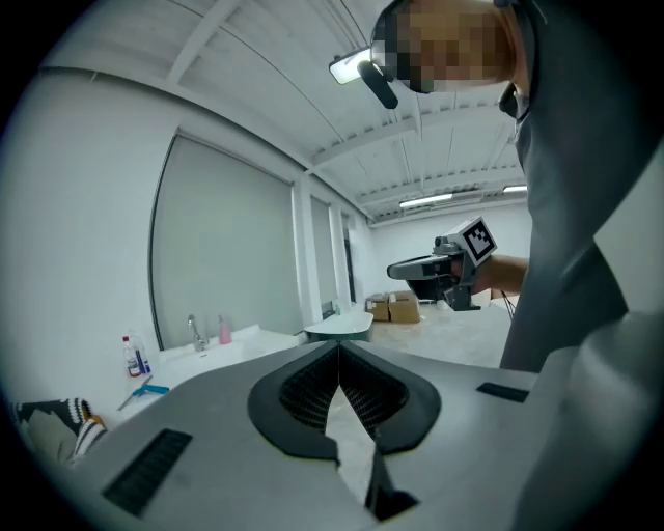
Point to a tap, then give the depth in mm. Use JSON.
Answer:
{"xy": [192, 332], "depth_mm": 751}

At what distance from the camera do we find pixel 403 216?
12.603 feet

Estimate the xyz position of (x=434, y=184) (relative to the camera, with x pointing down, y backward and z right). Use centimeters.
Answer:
(-152.9, -247.6, 190.9)

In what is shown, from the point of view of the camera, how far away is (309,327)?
71.51 inches

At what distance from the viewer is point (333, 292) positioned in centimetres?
264.9

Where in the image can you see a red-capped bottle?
[131, 356]

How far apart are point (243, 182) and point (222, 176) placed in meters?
0.230

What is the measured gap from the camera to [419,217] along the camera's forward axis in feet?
12.027

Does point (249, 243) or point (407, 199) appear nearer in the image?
point (249, 243)

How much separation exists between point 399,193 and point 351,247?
1.533m

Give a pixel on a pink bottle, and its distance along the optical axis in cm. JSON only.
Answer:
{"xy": [223, 330], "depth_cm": 90.7}

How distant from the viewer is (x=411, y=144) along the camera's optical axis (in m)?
1.674

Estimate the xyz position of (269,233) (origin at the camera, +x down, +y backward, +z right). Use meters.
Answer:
(-0.342, -1.648, -0.708)

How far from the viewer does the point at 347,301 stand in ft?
8.809

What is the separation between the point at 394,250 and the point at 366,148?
3021 mm

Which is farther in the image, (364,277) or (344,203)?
(364,277)

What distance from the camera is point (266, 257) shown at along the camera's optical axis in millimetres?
1592

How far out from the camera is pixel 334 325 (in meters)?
1.969

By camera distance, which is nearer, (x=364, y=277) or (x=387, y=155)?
(x=387, y=155)

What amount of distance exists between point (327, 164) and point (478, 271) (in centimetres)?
214.0
